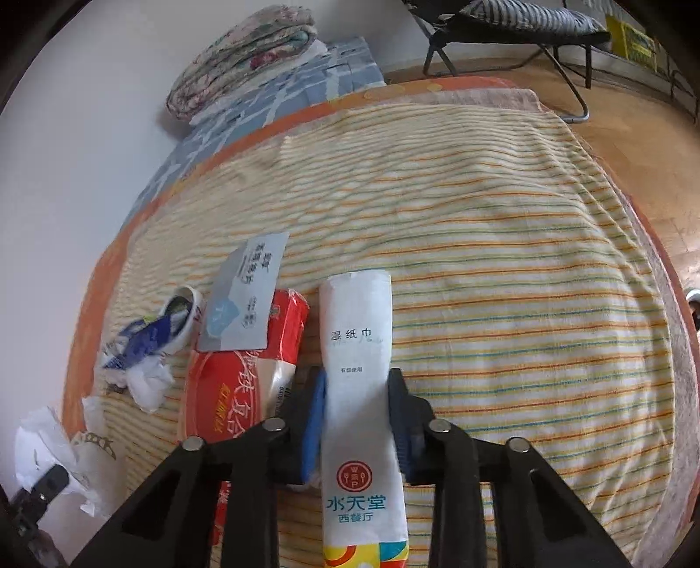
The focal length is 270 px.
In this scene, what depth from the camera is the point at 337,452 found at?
0.324ft

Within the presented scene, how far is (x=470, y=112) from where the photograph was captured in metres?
0.195

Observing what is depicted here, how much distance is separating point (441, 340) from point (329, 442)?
7.1cm

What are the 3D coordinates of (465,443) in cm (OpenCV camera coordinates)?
(3.4, 4.2, 6.9)

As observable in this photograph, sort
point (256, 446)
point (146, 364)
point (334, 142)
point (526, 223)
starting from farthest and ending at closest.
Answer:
point (334, 142) → point (146, 364) → point (526, 223) → point (256, 446)

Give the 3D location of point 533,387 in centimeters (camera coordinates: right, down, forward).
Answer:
(8.5, 3.9, 10.1)

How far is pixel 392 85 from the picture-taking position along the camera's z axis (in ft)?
1.037

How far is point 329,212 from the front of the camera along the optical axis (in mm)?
189

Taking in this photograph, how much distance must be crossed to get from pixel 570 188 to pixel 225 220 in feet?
0.991

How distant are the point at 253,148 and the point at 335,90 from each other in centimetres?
26.4

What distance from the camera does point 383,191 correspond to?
18.1cm

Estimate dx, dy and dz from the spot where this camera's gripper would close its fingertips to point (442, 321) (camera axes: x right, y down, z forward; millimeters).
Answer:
(45, -27, 1)

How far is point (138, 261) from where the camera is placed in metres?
0.298

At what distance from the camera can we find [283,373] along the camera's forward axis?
0.395 ft

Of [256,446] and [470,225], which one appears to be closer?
[256,446]

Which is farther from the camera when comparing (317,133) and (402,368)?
(317,133)

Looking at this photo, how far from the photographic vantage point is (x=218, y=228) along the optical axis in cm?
23.7

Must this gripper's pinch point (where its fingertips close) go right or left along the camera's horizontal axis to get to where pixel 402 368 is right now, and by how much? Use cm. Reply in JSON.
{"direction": "right", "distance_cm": 2.4}

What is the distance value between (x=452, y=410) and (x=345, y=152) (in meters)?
0.222

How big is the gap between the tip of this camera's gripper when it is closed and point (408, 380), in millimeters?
27

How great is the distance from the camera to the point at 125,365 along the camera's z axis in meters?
0.150

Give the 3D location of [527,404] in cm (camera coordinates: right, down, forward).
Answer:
(8.1, 4.7, 9.9)

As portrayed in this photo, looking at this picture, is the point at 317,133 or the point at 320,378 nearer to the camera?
the point at 320,378

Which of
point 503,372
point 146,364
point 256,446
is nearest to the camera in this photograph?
point 256,446

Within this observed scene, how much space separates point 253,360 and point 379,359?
0.062 meters

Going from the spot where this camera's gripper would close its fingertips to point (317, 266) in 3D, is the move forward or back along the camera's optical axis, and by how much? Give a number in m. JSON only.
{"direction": "forward", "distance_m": 0.042}

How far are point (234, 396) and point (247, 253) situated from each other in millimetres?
92
